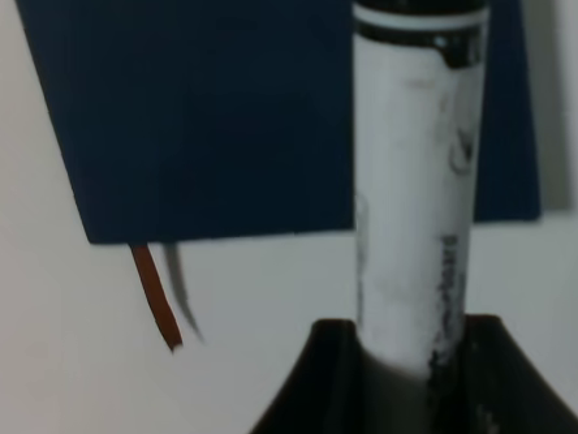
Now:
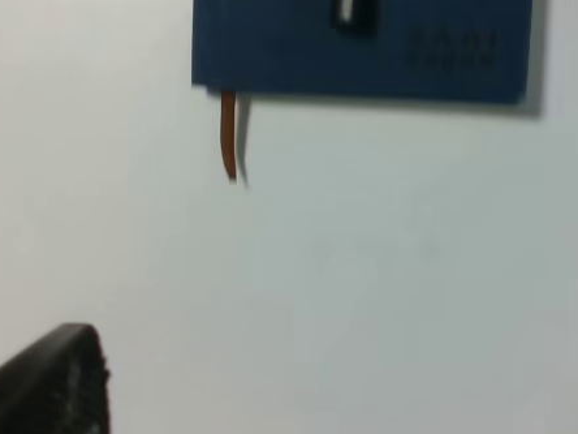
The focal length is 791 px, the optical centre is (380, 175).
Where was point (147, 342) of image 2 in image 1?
out of view
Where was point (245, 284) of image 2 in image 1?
out of view
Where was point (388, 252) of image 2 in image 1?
hidden
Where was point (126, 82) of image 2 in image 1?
[15, 238]
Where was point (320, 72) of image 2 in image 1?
[248, 213]
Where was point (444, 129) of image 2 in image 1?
hidden
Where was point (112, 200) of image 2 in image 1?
[48, 371]
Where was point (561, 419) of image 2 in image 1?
out of view
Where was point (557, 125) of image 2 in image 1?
out of view
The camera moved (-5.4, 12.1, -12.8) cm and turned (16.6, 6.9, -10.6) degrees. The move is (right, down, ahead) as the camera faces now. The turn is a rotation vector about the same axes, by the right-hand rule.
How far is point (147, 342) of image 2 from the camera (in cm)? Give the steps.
Match in image 1: out of view, so can't triangulate
Estimated depth ~ 39.8 cm
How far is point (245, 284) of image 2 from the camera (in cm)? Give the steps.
Match in image 1: out of view, so can't triangulate
Estimated depth ~ 39.2 cm
